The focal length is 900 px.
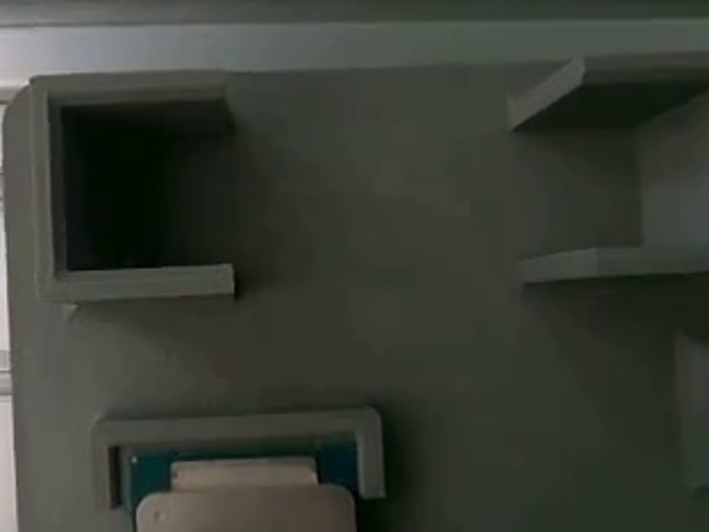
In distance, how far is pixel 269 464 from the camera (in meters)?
0.173

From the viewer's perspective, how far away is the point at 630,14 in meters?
0.208

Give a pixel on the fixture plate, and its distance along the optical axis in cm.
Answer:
(435, 314), 19.2 cm

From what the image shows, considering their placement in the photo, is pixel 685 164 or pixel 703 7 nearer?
pixel 685 164

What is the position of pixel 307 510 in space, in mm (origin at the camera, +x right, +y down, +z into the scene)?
(-9, 47, 173)

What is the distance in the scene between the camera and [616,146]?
198 millimetres

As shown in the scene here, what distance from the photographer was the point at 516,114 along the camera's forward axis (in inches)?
7.51

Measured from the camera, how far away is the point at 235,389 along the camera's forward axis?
7.29 inches

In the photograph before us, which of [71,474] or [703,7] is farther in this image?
[703,7]

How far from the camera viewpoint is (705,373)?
19.3cm

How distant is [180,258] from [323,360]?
3.7 cm

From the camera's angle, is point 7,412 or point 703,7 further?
point 703,7

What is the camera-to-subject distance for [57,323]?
18.1 cm

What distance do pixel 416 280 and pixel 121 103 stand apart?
0.074 metres

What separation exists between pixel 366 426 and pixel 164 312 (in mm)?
47

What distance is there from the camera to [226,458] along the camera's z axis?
0.175m

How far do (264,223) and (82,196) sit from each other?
1.63 inches

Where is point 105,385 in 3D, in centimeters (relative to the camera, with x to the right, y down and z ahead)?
(-5.2, 2.5, 18.1)
